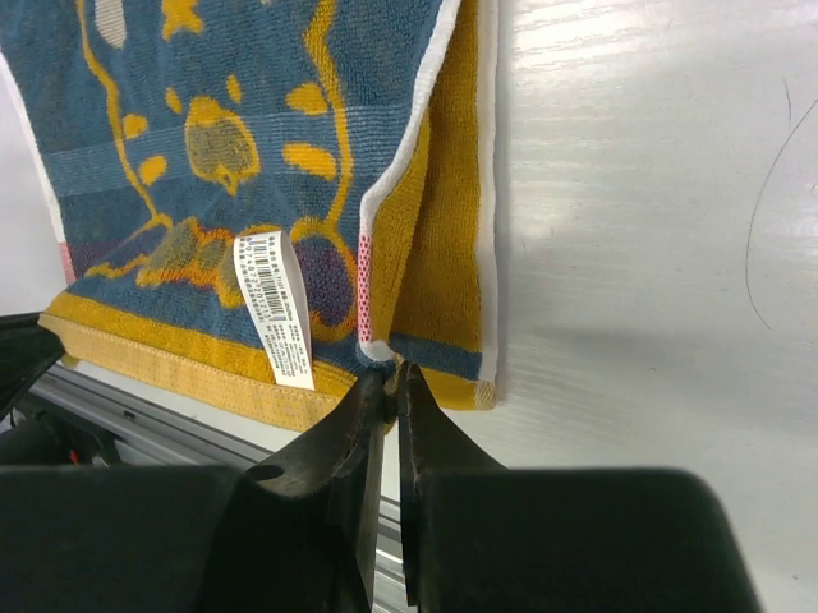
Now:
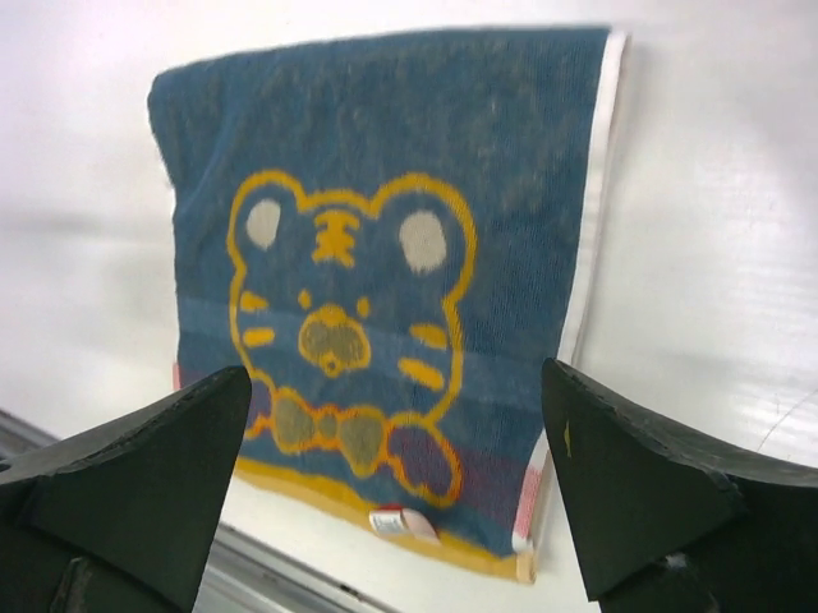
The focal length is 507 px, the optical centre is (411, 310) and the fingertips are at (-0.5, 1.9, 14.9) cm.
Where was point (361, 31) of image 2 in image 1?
out of view
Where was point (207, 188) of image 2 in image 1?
out of view
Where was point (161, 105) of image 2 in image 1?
out of view
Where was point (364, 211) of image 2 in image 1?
out of view
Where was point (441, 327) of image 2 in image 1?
[315, 81]
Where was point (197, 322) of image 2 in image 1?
[82, 179]
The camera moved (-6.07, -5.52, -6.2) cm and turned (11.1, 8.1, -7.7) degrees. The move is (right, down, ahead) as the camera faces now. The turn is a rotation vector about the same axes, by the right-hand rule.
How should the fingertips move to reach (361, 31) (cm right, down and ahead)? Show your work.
In image 1: out of view, so can't triangulate
Estimated depth ≈ 24.0 cm
Right of the camera ≈ -2.4 cm
Down from the camera ≈ -13.4 cm
From the fingertips = (right, down, depth) - fingertips = (-2.4, -13.4, 24.0) - (-0.5, 1.9, 14.9) = (-1.9, -15.3, 9.1) cm
Is that point where the fingertips would close? no
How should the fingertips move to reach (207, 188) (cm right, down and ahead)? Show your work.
In image 1: out of view, so can't triangulate
Estimated depth ≈ 28.9 cm
Right of the camera = (x - centre x) · depth / focal length = (207 - 411) · 28.9 / 507 = -11.6 cm
Down from the camera = (y - centre y) · depth / focal length = (188 - 310) · 28.9 / 507 = -7.0 cm
From the fingertips = (right, down, depth) - fingertips = (-11.6, -7.0, 28.9) - (-0.5, 1.9, 14.9) = (-11.1, -8.9, 14.0) cm
Is that point where the fingertips would close? no
